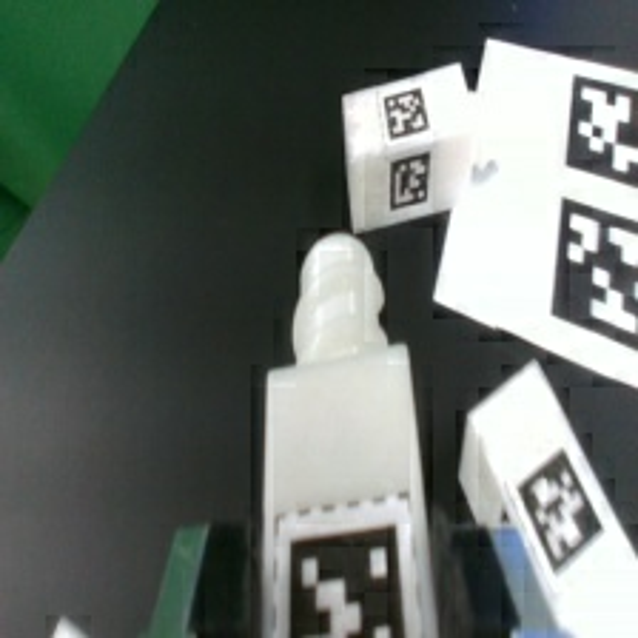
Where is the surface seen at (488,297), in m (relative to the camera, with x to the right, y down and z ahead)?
(0.080, -0.005, 0.220)

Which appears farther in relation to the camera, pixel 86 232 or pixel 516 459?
pixel 86 232

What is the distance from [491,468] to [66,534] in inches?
7.15

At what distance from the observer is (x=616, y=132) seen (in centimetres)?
24.9

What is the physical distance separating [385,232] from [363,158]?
0.102 feet

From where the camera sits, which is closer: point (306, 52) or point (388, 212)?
point (388, 212)

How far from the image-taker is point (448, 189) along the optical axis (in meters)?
0.237

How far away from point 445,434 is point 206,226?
0.150m

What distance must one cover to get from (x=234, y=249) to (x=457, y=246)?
121mm

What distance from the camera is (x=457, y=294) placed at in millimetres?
223

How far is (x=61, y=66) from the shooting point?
0.583 m

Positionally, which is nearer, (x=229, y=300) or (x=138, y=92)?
(x=229, y=300)

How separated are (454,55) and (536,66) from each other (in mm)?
49

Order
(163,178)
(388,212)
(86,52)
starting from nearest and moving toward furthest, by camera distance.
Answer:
(388,212) < (163,178) < (86,52)

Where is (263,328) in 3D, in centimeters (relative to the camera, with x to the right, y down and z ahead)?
(-3.1, 0.4, 23.0)

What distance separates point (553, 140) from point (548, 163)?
0.038 feet

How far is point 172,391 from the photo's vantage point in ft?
0.734

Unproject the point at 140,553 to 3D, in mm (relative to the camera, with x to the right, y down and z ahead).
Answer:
(-79, 58, 196)

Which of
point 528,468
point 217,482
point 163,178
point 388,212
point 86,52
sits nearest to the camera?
point 528,468

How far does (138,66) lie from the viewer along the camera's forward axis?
1.083 ft

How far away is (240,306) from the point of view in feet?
0.779

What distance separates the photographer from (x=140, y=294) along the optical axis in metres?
0.249

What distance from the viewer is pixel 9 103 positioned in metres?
0.607
